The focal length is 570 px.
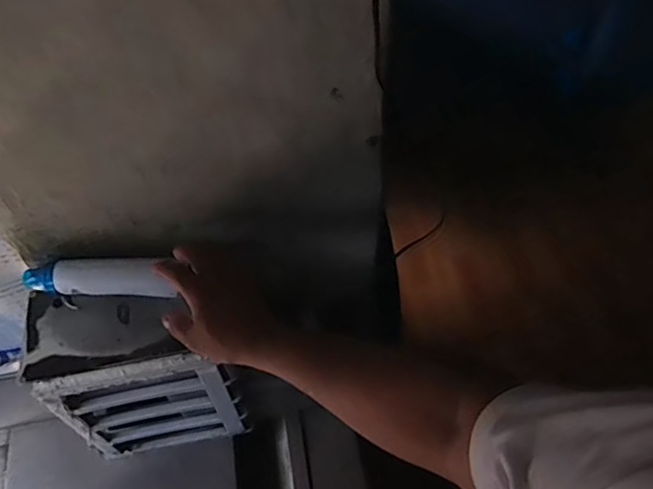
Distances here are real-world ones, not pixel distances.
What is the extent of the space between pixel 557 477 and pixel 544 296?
1363 millimetres

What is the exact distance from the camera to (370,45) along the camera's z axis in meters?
0.514

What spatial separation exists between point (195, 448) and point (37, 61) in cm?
56.5

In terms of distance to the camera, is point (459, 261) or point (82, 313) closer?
point (82, 313)

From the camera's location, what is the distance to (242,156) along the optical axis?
60.0 centimetres

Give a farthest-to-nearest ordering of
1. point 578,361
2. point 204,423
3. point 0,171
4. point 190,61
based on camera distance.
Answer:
point 578,361
point 204,423
point 0,171
point 190,61

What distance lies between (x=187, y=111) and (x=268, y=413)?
1.590 ft

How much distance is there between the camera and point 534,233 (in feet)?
5.107

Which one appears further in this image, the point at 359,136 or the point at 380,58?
the point at 359,136

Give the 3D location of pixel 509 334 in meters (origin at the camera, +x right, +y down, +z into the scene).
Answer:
(0.510, 0.250, 1.577)

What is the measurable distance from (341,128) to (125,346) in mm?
343

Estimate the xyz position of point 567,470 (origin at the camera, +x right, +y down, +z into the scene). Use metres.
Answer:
(0.121, 0.113, 0.282)

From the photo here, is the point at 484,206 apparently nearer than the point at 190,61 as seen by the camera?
No

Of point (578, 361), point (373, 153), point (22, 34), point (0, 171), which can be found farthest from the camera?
point (578, 361)

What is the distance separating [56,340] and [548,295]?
4.221 ft

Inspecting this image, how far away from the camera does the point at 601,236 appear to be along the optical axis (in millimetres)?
1590

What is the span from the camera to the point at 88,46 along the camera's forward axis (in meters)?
0.458

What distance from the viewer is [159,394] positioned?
2.315 feet

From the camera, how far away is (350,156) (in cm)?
62.9

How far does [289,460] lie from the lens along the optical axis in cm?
82.2

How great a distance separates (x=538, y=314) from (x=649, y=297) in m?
0.334

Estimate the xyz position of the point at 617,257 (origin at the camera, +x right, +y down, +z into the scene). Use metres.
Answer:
(0.827, 0.036, 1.602)

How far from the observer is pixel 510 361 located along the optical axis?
1570 mm
